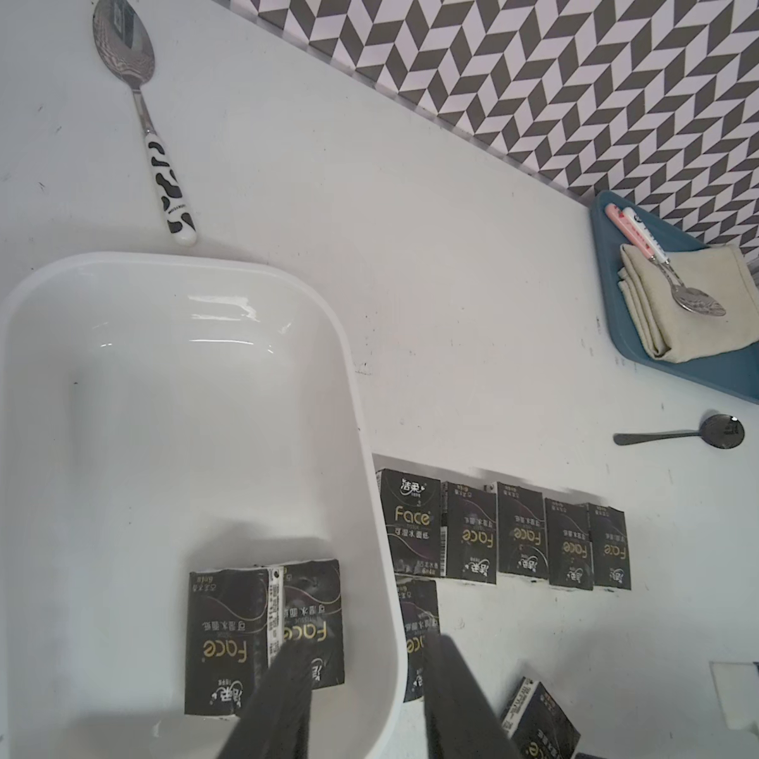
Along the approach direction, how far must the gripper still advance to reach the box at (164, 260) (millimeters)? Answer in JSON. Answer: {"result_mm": 165}
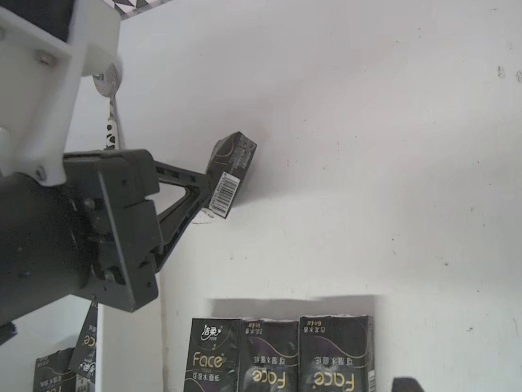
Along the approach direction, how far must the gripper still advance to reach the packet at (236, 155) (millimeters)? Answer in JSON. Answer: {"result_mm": 177}
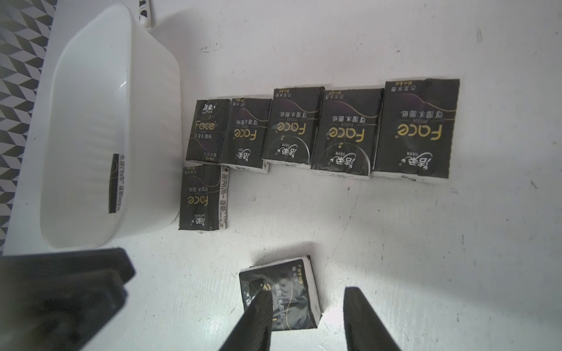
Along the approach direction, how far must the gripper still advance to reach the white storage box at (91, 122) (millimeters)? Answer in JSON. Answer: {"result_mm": 226}
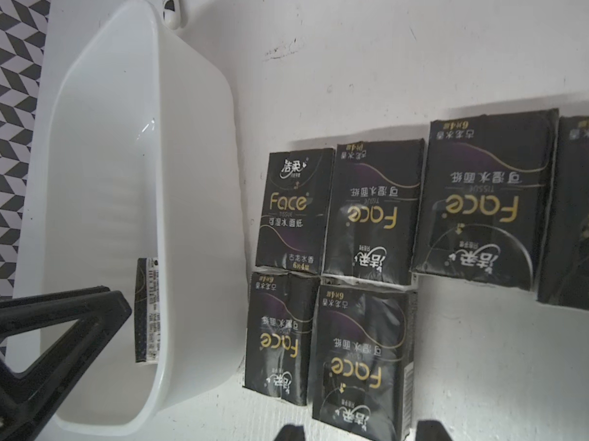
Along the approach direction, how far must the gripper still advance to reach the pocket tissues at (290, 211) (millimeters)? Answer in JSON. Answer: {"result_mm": 97}
